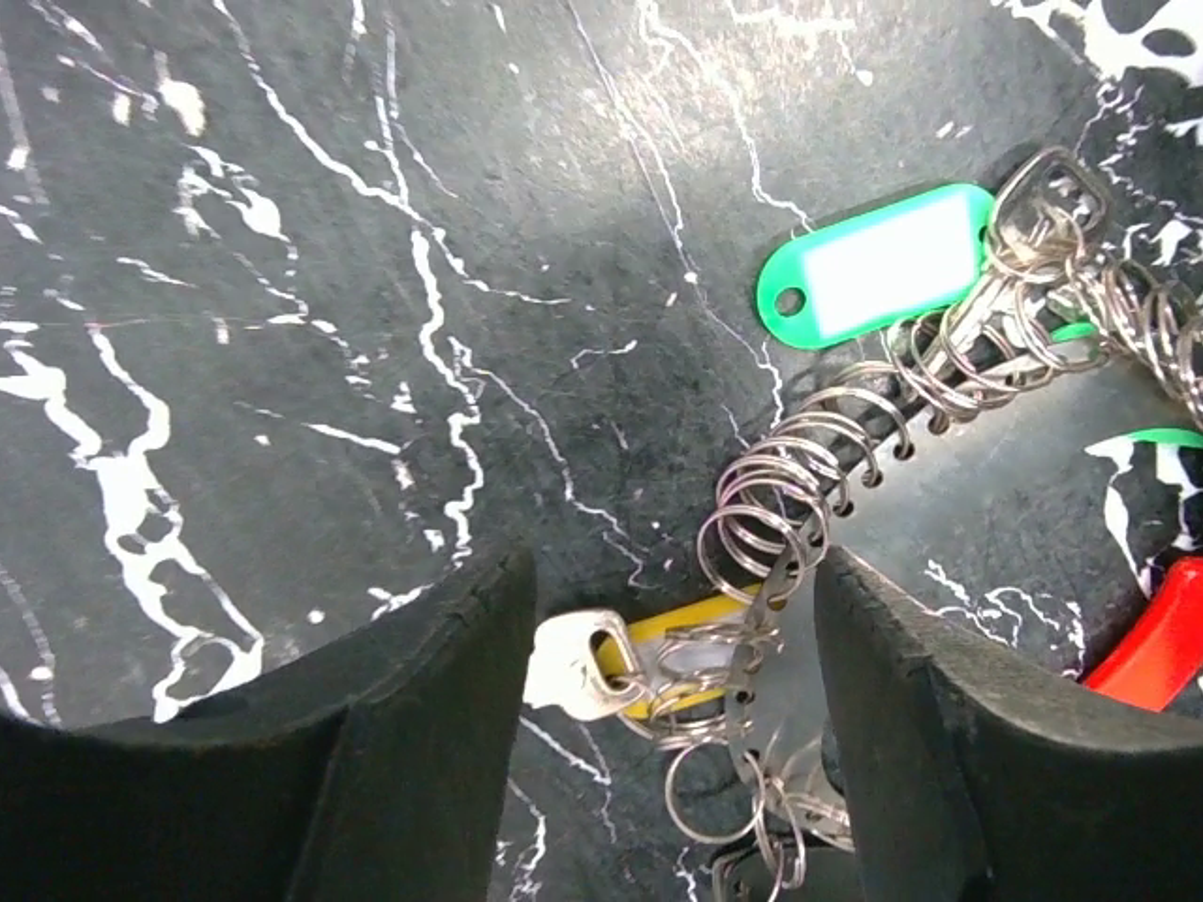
Question: If a line-scan sensor read this frame column by column starting from the left edge, which would it capture first, the green tag located at 884,267 or the red plastic segment?
Answer: the green tag

Question: Once the picture is rotated 180 degrees, which would have the larger top-origin y pixel value, the yellow tag located at 713,609 or the green tag located at 884,267?
Answer: the green tag

Question: After rotating the picture a whole turn, is the yellow tag located at 713,609 on the right or left of the red plastic segment?
Answer: left

Question: If someone viewed this photo upside down, would the yellow tag located at 713,609 look higher than the green tag located at 884,267 to them?
Answer: yes

